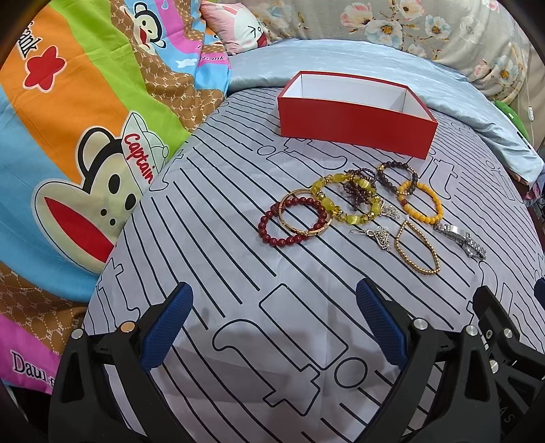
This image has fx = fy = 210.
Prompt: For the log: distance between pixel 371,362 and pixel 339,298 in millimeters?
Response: 61 mm

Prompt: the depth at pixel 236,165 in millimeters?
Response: 266 mm

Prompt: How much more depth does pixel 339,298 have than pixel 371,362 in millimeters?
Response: 37 mm

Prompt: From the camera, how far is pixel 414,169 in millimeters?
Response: 235 mm

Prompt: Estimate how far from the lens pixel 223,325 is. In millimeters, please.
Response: 152 mm

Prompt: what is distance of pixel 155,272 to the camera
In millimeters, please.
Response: 185 mm

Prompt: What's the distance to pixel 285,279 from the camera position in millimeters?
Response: 172 mm

